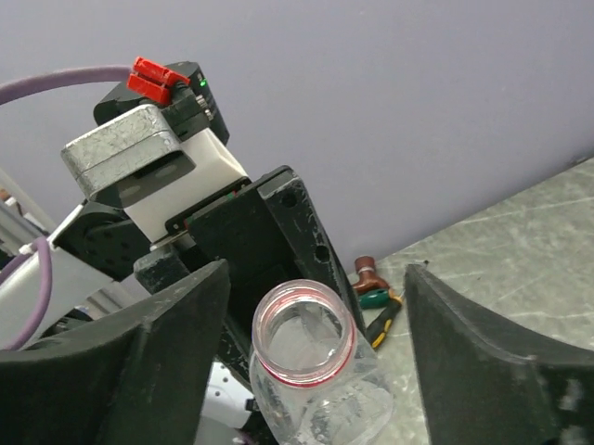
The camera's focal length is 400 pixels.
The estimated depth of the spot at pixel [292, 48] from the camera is 57.3 cm.
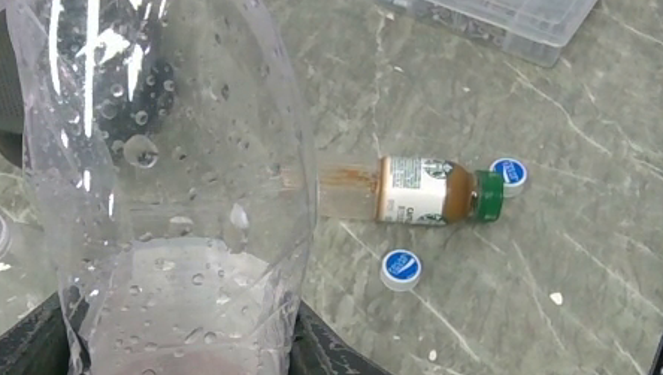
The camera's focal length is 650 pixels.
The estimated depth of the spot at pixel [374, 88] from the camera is 64.6 cm.
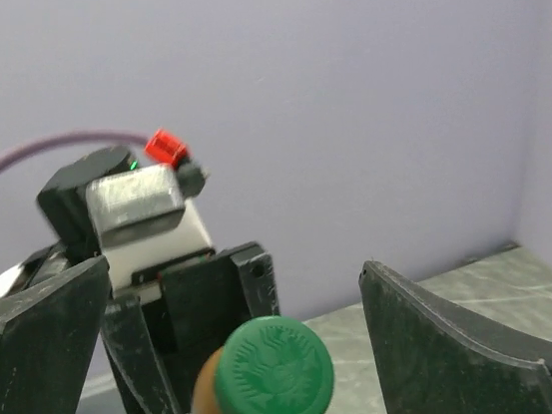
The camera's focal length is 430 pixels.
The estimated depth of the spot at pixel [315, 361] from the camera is 14.3 cm.
